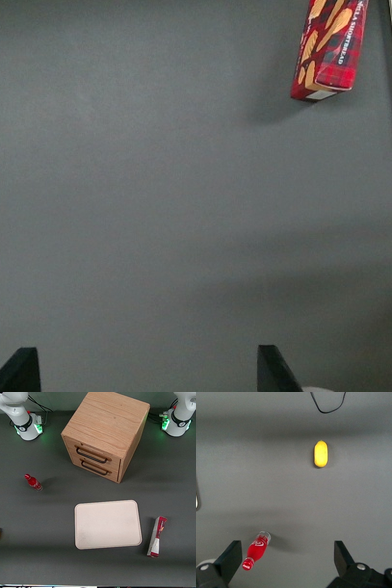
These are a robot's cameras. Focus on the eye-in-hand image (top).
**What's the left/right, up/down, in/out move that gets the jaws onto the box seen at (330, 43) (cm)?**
Right: 17.9 cm; up: 20.7 cm; forward: 26.1 cm.

